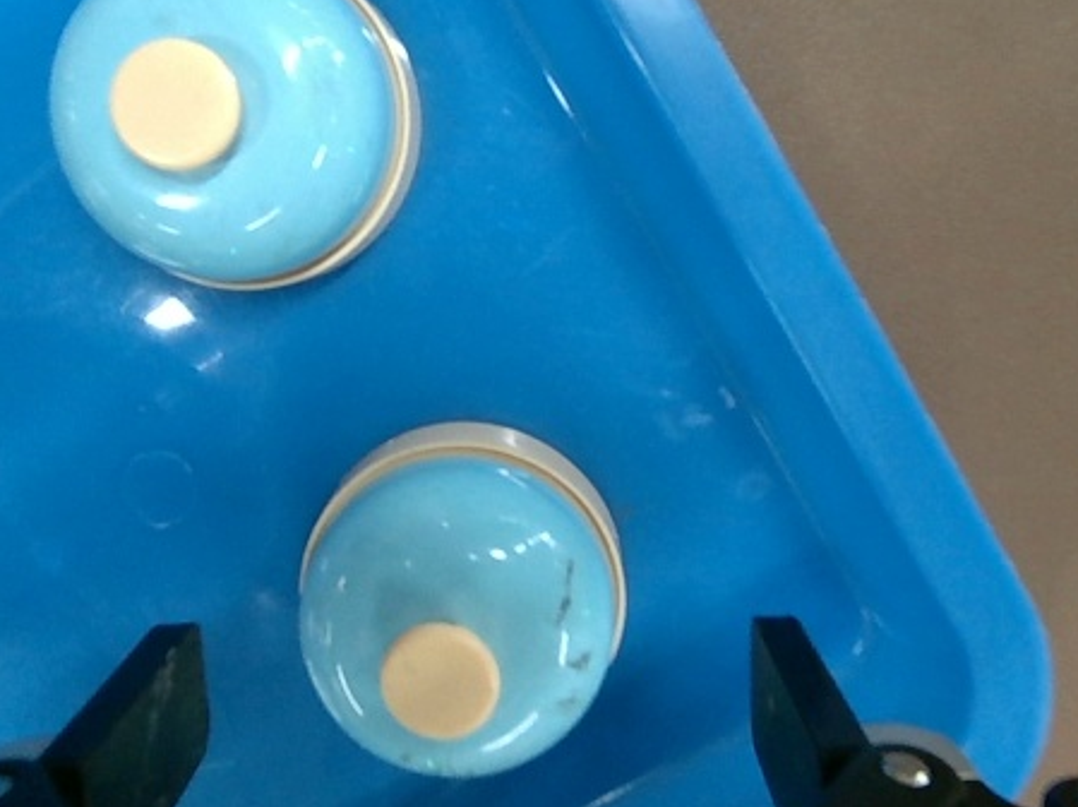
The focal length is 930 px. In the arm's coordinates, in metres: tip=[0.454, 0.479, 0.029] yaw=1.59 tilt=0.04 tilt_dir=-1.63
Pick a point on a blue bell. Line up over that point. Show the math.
Blue bell: at (457, 599)
Spot straight below the gripper: (477, 637)
Gap right in the image ≈ -0.003 m
Gap up in the image ≈ 0.009 m
Image right, in the arm's axes = (cos(yaw), sin(yaw)) = (cos(1.59), sin(1.59)) = (-0.019, 1.000)
Image up, in the arm's axes = (-sin(yaw), cos(yaw)) = (-1.000, -0.019)
Move = gap right × image right + gap up × image up = -0.003 × (-0.019, 1.000) + 0.009 × (-1.000, -0.019) = (-0.009, -0.003) m
Goal = tip + move = (0.454, 0.479) + (-0.009, -0.003) = (0.445, 0.476) m
Length of the move = √((-0.009)² + (-0.003)²) = 0.009 m
Already lined up (within 0.02 m)? 0.009 < 0.02, so yes
